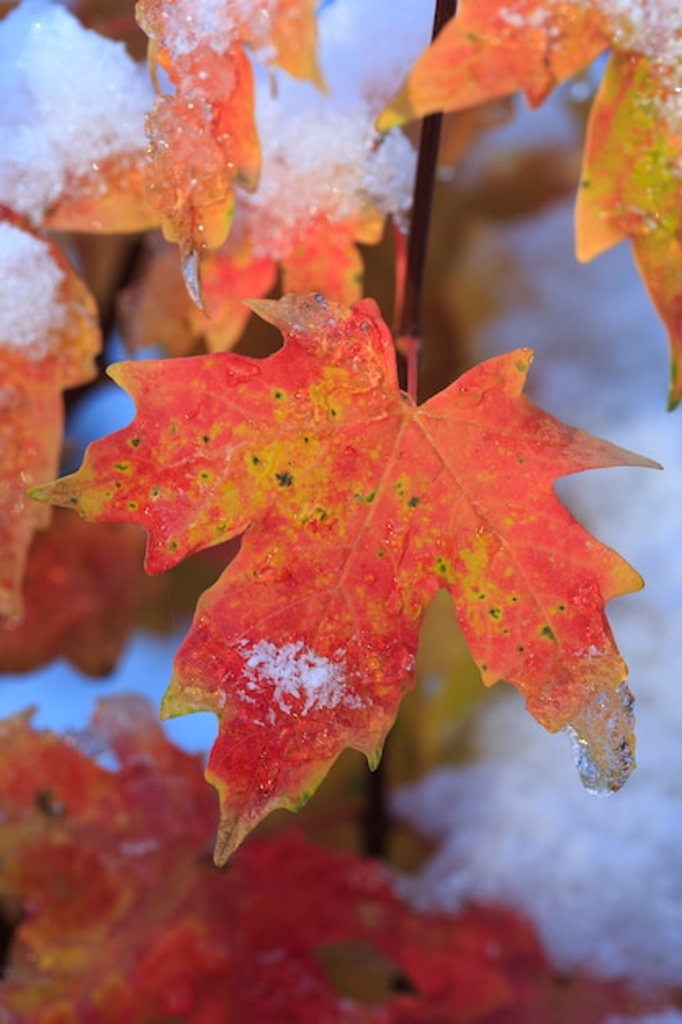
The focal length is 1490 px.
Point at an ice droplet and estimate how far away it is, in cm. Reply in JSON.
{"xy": [604, 741], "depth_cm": 22.6}
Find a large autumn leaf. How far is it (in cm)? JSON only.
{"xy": [360, 547], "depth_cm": 23.1}
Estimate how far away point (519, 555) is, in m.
0.229
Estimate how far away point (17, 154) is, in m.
0.268
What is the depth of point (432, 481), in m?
0.234
